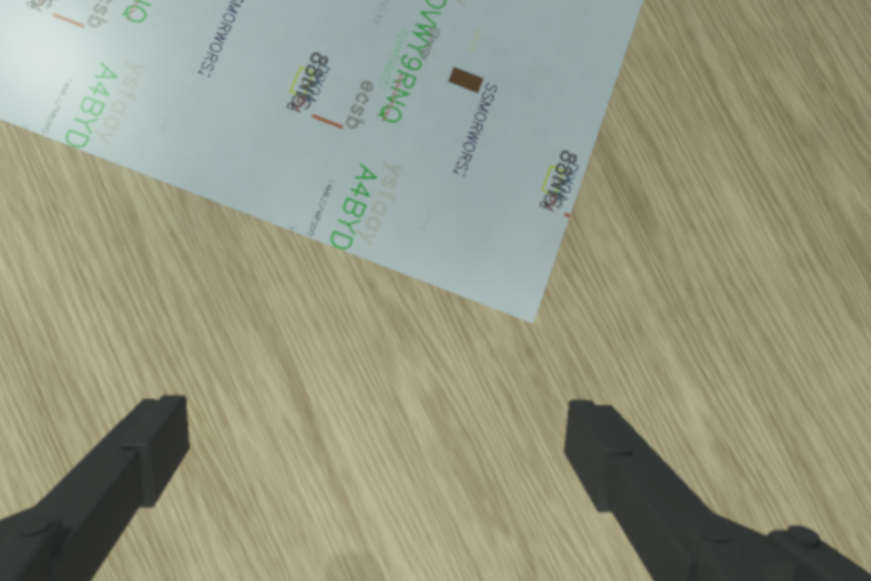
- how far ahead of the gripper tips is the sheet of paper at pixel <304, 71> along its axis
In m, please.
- Around 0.12 m to go.
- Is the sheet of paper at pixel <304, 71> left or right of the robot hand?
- From what I can see, left.
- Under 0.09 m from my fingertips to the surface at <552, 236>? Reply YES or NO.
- NO
